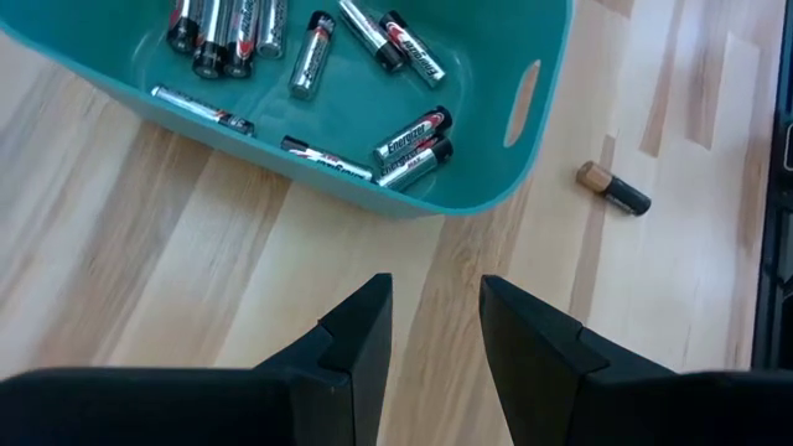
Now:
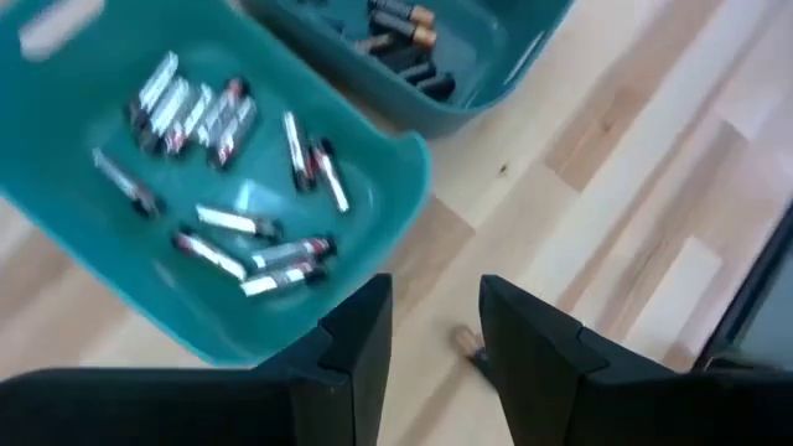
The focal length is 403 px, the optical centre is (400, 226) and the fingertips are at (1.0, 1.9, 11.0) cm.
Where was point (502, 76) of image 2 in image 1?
out of view
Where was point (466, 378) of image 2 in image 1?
[604, 213]
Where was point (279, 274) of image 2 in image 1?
[409, 157]
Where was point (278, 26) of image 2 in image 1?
out of view
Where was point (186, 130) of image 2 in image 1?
[249, 33]
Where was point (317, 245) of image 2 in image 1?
[434, 119]
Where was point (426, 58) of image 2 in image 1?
out of view
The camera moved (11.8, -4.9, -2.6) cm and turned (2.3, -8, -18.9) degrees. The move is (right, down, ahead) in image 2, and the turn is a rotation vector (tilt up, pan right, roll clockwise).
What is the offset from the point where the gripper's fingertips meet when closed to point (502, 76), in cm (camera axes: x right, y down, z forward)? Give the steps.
In image 1: out of view, so can't triangulate
Depth by eye ≈ 27.3 cm
Right of the camera ≈ 7.0 cm
Down from the camera ≈ -10.3 cm
From the fingertips = (right, down, depth) - fingertips = (7.0, -10.3, 27.3) - (1.0, 1.9, 11.0) = (6.0, -12.2, 16.3) cm
Between the fingers? no
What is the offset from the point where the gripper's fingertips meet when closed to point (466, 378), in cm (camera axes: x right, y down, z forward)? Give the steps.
In image 1: (604, 213)
Lens distortion: small
Without the rotation = (604, 213) rotated by (-2.3, 8, 18.9) degrees = (670, 311)
Shift in x = 670 - 466 = 204 px
Pixels from centre = 670 - 400 = 270 px
Depth = (focal length × move right - pixels from centre × move ahead) / shift = (403 × 11.8 - 270 × (-2.6)) / 204 = (4755.4 - (-702)) / 204 = 5457.4 / 204 = 26.8 cm
Right of the camera = (x - centre x) × depth / focal length = (466 - 400) × 26.8 / 403 = 4.4 cm
Down from the camera = (y - centre y) × depth / focal length = (378 - 226) × 26.8 / 403 = 10.1 cm
From the fingertips = (right, down, depth) - fingertips = (4.4, 10.1, 26.8) - (1.0, 1.9, 11.0) = (3.4, 8.2, 15.8) cm
Between the fingers? no
